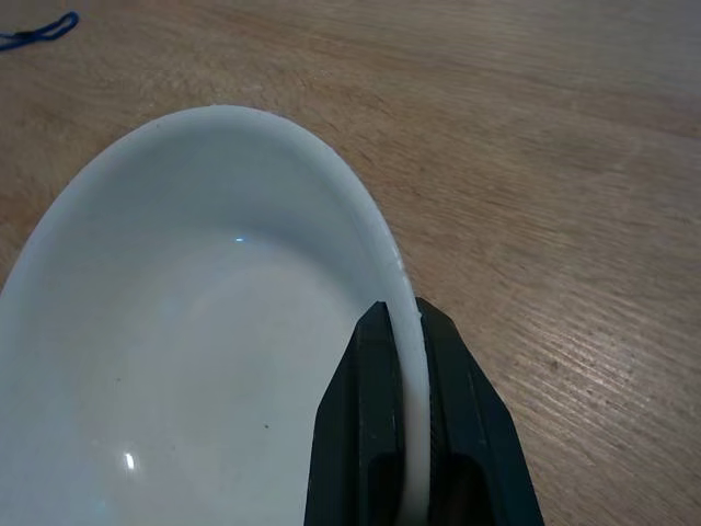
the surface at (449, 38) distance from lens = 253 millimetres
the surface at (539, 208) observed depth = 191 millimetres
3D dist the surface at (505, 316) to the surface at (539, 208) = 51 millimetres
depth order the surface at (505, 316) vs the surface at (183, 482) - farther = The surface at (505, 316)
